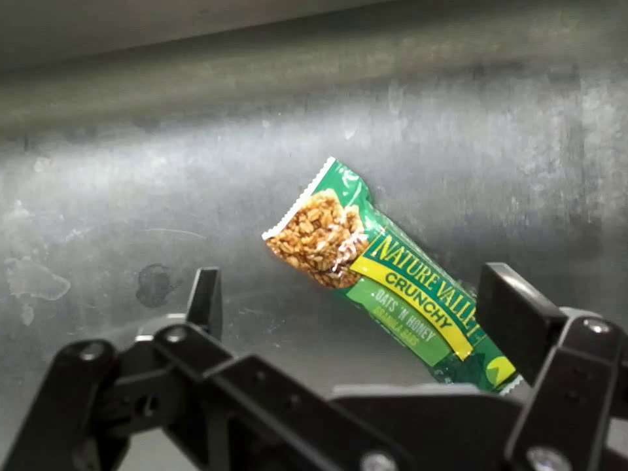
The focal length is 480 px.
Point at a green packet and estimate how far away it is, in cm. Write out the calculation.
Pixel: (335, 237)
Edges: (298, 199), (513, 385)
Span in the image = √((513 − 298)² + (385 − 199)²) = 284 px
Actual span ≈ 12.8 cm
Distance = focal length × actual span / span in the image = 480 × 12.8 / 284 = 21.6 cm
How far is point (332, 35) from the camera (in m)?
0.214
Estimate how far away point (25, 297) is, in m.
0.259
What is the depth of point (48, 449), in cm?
7.9
